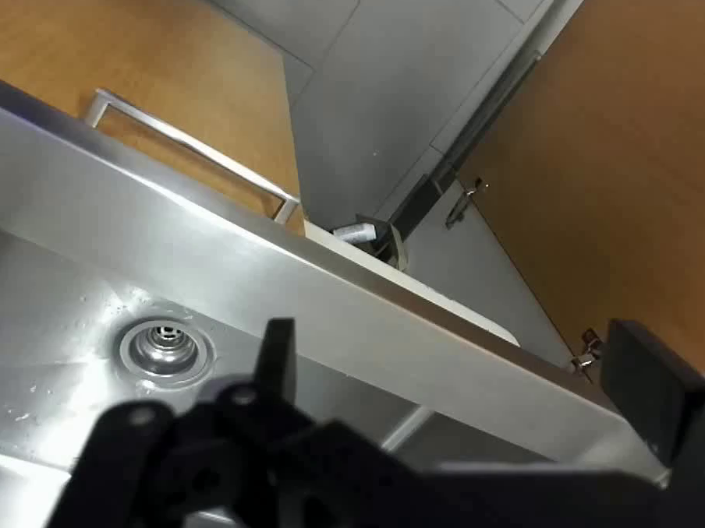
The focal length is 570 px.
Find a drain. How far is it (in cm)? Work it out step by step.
Location: (164, 346)
Edge pixels: (126, 331), (206, 371)
Size in the image = sqrt((206 - 126)**2 + (371 - 331)**2) = 89 px
Physical size ~ 12.0 cm
Distance from the camera = focal length * physical size / size in the image = 570 * 12.0 / 89 = 76.9 cm
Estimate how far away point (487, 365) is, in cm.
47.3
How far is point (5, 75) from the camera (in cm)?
39.1
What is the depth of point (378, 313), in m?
0.426
